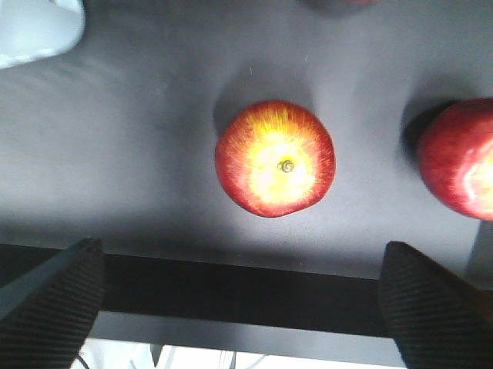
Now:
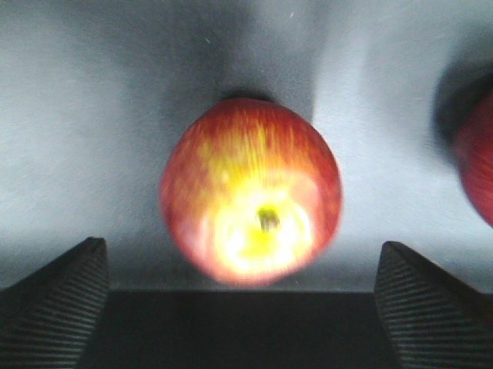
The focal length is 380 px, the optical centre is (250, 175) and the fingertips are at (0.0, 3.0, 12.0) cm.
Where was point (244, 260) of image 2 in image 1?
[269, 191]
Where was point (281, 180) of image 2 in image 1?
[296, 138]
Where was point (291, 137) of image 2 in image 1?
[303, 116]
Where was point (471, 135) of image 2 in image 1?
[426, 136]
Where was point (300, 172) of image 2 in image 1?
[308, 135]
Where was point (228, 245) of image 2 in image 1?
[260, 181]
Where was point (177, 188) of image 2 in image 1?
[230, 143]
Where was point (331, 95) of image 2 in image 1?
[330, 112]
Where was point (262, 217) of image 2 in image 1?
[283, 162]
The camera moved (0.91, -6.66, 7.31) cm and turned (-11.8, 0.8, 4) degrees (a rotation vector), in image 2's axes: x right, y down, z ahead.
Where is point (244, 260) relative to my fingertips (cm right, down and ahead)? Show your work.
In image 1: (269, 191)
Lens distortion: small
With the camera's turn undone = (269, 191) rotated by (11.8, -0.8, -4) degrees = (262, 111)
Parallax in y = 111 - 260 = -149 px
Pixels from centre = 111 - 175 = -64 px
Depth = (focal length × move down - pixels from centre × move ahead) / parallax = (380 × (-6.66) - (-64) × 7.31) / (-149) = (-2530.8 - (-467.84)) / (-149) = -2062.96 / (-149) = 13.8 cm
Right of the camera = (x - centre x) × depth / focal length = (244 - 250) × 13.8 / 380 = -0.2 cm
Down from the camera = (y - centre y) × depth / focal length = (260 - 175) × 13.8 / 380 = 3.1 cm
From the fingertips = (right, down, depth) - fingertips = (-0.2, 3.1, 13.8) - (0.0, 3.0, 12.0) = (-0.2, 0.1, 1.8) cm
Between the fingers? no
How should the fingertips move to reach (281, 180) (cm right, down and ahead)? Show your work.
In image 1: (296, 138)
Lens distortion: small
With the camera's turn undone = (296, 138) rotated by (11.8, -0.8, -4) degrees = (287, 53)
Parallax in y = 53 - 180 = -127 px
Pixels from centre = 53 - 175 = -122 px
Depth = (focal length × move down - pixels from centre × move ahead) / parallax = (380 × (-6.66) - (-122) × 7.31) / (-127) = (-2530.8 - (-891.82)) / (-127) = -1638.98 / (-127) = 12.9 cm
Right of the camera = (x - centre x) × depth / focal length = (281 - 250) × 12.9 / 380 = 1.1 cm
Down from the camera = (y - centre y) × depth / focal length = (180 - 175) × 12.9 / 380 = 0.2 cm
From the fingertips = (right, down, depth) - fingertips = (1.1, 0.2, 12.9) - (0.0, 3.0, 12.0) = (1.1, -2.8, 0.9) cm
Between the fingers? no
